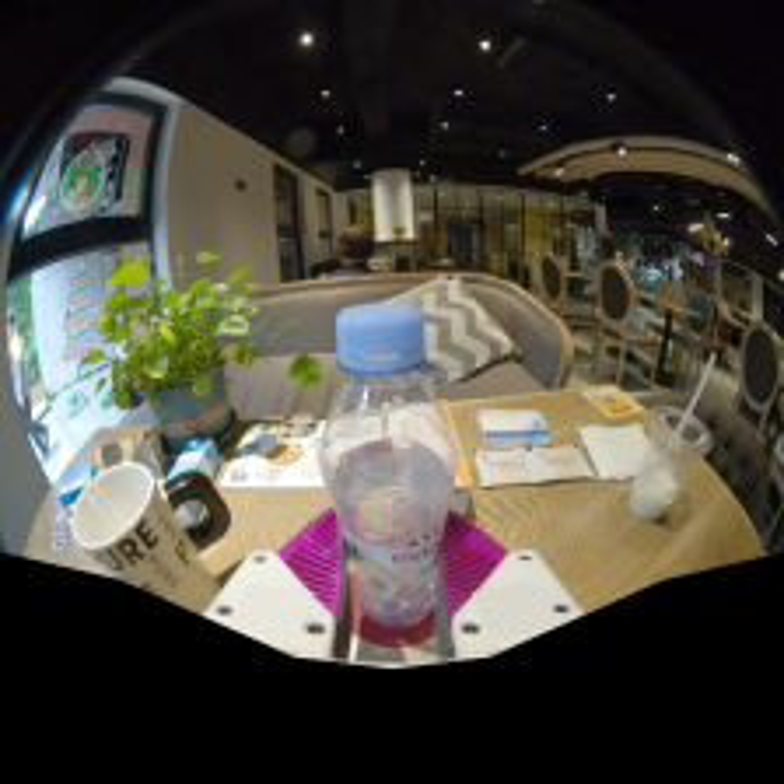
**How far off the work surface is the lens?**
About 240 mm.

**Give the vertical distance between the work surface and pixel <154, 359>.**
About 161 mm.

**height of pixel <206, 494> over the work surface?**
About 94 mm.

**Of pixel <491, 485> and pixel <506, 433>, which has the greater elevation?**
Pixel <506, 433>.

